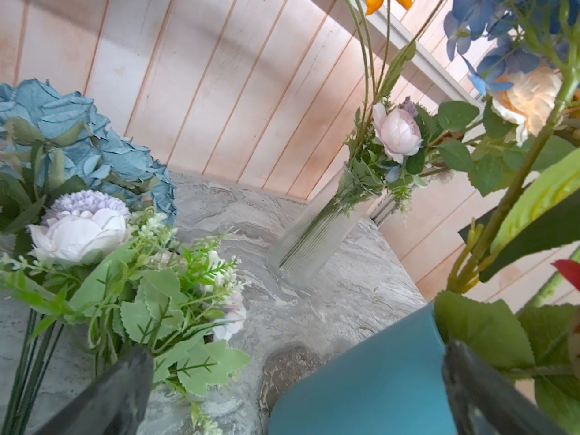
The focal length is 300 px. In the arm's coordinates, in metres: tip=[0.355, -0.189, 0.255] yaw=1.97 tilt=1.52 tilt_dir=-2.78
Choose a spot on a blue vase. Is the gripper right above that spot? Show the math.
Blue vase: at (362, 384)
Spot straight below the gripper: below the picture
Gap right in the picture ≈ 0.127 m
Gap up in the picture ≈ 0.074 m
Picture right, in the arm's axes = (cos(yaw), sin(yaw)) = (cos(1.97), sin(1.97)) = (-0.389, 0.921)
Picture up, in the arm's axes = (-sin(yaw), cos(yaw)) = (-0.921, -0.389)
Move = gap right · picture right + gap up · picture up = 0.127 · (-0.389, 0.921) + 0.074 · (-0.921, -0.389) = (-0.118, 0.088) m
New position = tip + move = (0.355, -0.189) + (-0.118, 0.088) = (0.237, -0.101) m
Length of the move = √((-0.118)² + 0.088²) = 0.147 m
Lined up (within 0.02 m)? 0.147 ≥ 0.02, so no
